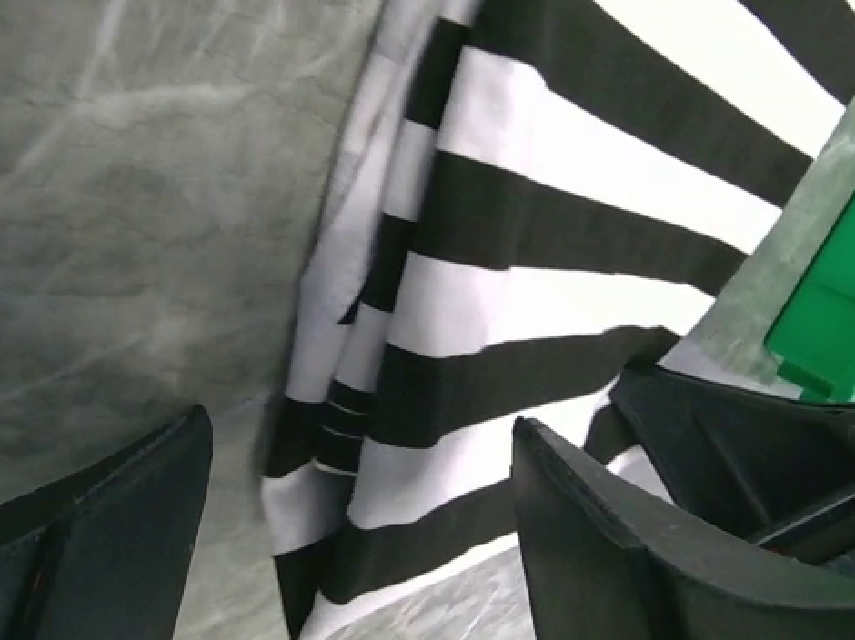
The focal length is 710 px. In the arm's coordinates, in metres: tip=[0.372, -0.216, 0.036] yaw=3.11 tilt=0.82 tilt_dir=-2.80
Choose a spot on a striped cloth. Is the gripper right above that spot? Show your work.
Striped cloth: at (603, 93)
Where the gripper would land: (356, 429)
Error right in the picture ≈ 0.080 m
Error up in the picture ≈ 0.054 m
Picture right, in the arm's axes = (cos(yaw), sin(yaw)) = (cos(3.11), sin(3.11)) = (-1.000, 0.032)
Picture up, in the arm's axes = (-sin(yaw), cos(yaw)) = (-0.032, -1.000)
Move = error right * picture right + error up * picture up = 0.080 * (-1.000, 0.032) + 0.054 * (-0.032, -1.000) = (-0.082, -0.051) m
Goal = tip + move = (0.372, -0.216) + (-0.082, -0.051) = (0.290, -0.267) m
Distance to move = sqrt((-0.082)^2 + (-0.051)^2) = 0.097 m
Lined up (within 0.02 m)? 0.097 >= 0.02, so no
